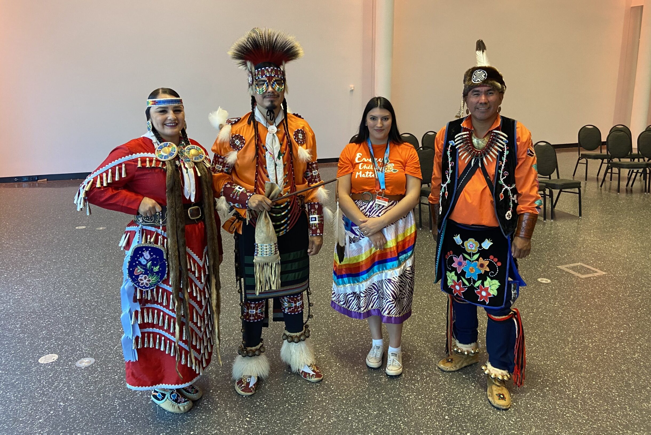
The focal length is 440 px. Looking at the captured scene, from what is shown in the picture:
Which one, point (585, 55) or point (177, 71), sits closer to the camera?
point (177, 71)

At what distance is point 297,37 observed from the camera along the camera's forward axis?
8352 millimetres

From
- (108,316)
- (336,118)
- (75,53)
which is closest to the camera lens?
(108,316)

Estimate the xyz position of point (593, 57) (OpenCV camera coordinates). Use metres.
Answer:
(6.82, -4.06, 11.11)

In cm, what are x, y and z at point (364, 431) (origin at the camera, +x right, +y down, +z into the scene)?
(16, 89, 182)

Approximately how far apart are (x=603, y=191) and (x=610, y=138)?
99cm

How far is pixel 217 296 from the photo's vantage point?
1940 mm

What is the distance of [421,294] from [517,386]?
1123mm

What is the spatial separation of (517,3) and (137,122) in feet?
28.5

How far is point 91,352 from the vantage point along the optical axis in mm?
2420

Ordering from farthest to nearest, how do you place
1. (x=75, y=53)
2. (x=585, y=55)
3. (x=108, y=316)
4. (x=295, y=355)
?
(x=585, y=55) → (x=75, y=53) → (x=108, y=316) → (x=295, y=355)

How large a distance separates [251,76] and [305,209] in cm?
65

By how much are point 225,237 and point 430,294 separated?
2.53 m

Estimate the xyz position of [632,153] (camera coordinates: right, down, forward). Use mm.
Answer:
(5441, -1140, 7746)

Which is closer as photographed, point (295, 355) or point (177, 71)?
point (295, 355)

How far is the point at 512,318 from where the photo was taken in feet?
6.37

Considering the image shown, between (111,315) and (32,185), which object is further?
(32,185)

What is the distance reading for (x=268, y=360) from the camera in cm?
228

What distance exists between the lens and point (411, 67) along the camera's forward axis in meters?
9.48

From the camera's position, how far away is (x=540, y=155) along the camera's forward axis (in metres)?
5.36

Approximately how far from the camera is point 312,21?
8547mm

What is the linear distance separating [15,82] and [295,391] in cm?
781

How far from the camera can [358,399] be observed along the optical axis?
6.64ft
